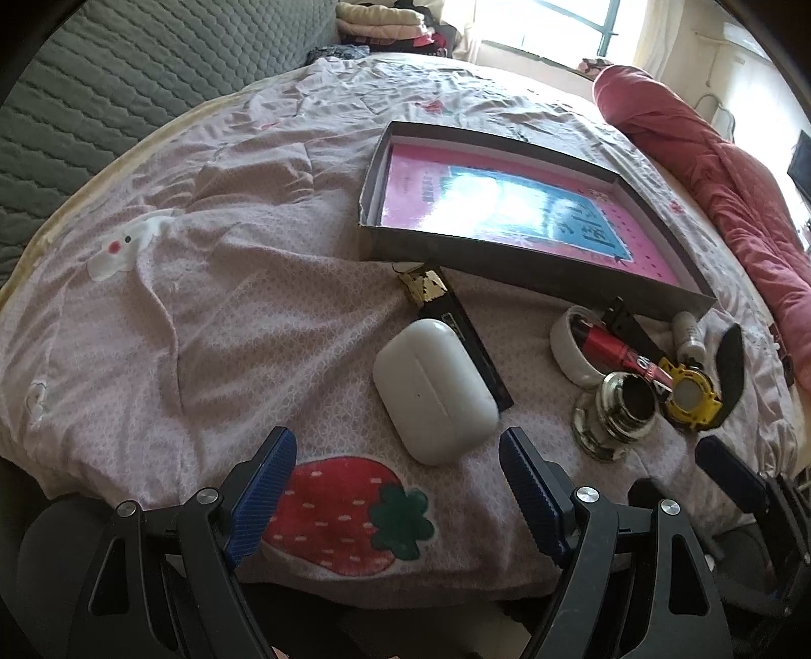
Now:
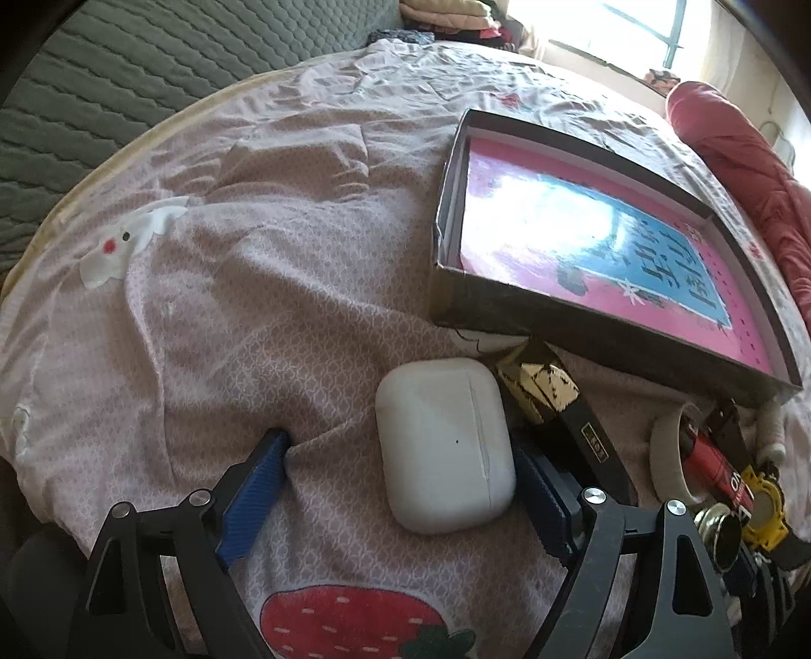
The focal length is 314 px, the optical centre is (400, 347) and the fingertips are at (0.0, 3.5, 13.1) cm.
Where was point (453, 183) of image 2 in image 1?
[376, 179]
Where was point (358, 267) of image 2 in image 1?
[310, 242]
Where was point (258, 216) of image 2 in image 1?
[235, 217]
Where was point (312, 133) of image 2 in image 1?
[266, 153]
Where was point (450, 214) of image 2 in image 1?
[374, 200]
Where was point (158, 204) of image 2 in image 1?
[148, 215]
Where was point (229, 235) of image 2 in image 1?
[216, 231]
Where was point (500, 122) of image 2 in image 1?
[419, 129]
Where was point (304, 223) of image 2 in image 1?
[270, 218]
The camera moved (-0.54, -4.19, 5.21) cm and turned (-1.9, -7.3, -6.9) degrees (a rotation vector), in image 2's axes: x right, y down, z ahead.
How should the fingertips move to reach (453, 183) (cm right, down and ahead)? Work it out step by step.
Same point in image 1: (376, 179)
Lens distortion: too large to triangulate
Estimated depth ≈ 15.2 cm
Right of the camera ≈ 2.9 cm
Down from the camera ≈ -8.9 cm
Offset = (right, down, depth) − fingertips = (2.9, -8.9, 15.2) − (0.0, 3.5, 13.1) = (2.9, -12.4, 2.1) cm
Would closing now pinch that exact spot? no
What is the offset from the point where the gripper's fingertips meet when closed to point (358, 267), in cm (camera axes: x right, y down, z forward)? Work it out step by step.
Same point in image 1: (310, 242)
Lens distortion: too large to triangulate
Estimated depth ≈ 13.8 cm
Right of the camera = (x − centre x) × depth / focal length = (358 − 400) × 13.8 / 314 = -1.8 cm
Down from the camera = (y − centre y) × depth / focal length = (267 − 347) × 13.8 / 314 = -3.5 cm
Offset = (right, down, depth) − fingertips = (-1.8, -3.5, 13.8) − (0.0, 3.5, 13.1) = (-1.8, -7.0, 0.7) cm
Would closing now pinch that exact spot? no
